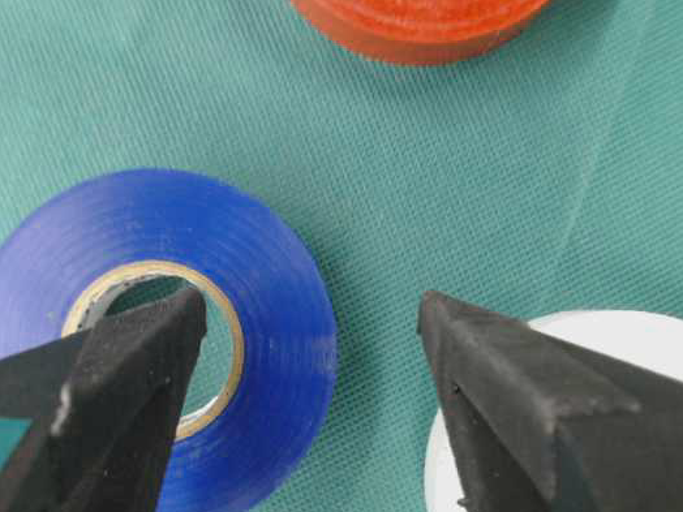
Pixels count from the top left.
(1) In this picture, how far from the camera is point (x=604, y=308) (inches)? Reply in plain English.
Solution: Point (x=604, y=308) appears at a camera distance of 7.5 in.
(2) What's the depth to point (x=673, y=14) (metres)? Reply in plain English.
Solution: Point (x=673, y=14) is at a depth of 0.197 m.
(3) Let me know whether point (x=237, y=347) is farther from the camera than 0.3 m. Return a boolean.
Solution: False
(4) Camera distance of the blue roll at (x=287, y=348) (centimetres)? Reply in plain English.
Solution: In camera coordinates, the blue roll at (x=287, y=348) has a depth of 16.9 cm.
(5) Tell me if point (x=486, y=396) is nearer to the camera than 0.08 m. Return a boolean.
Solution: False
